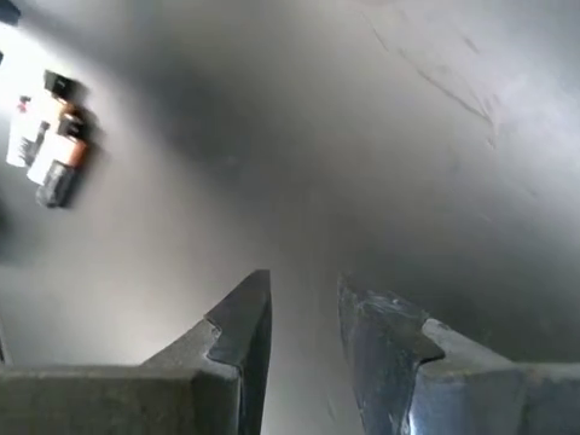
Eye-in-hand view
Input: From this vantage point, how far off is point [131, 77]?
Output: 9.0in
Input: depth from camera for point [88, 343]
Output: 8.9in
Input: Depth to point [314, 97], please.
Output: 6.7in
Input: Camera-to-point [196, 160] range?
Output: 7.9in
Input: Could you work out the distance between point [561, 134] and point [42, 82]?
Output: 11.5in
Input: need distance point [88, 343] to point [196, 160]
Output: 5.2in
